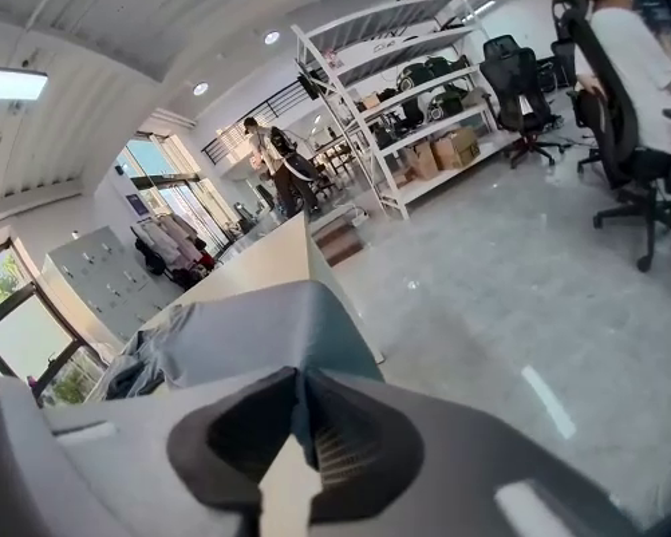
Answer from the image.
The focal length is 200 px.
Please tell me the depth of the spot at (489, 292) as seen from the camera. Give it in cm. Answer in JSON. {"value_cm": 92.7}
In this picture, how far from the camera is the spot at (480, 356)? Give it in cm. Answer in JSON. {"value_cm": 72.7}
Measure the spot at (156, 316) to the spot at (387, 301), straight line. Give it in cm. Answer in JSON. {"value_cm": 124.6}
What distance separates the spot at (327, 402) from the spot at (437, 293)? Give it in cm. Answer in JSON. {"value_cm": 117.2}
Could you estimate how far the spot at (437, 293) is from the camera? Give it in cm. Answer in JSON. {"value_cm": 110.2}
In this photo, does the spot at (156, 316) lie less than 48 centimeters from the point the shot was taken from? Answer in JSON. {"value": false}
distance from the spot at (489, 292) to the spot at (480, 356)? Give it in cm. Answer in JSON. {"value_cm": 36.0}
Please determine whether the spot at (387, 301) is closer to the camera than the spot at (327, 402). Answer in JSON. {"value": false}
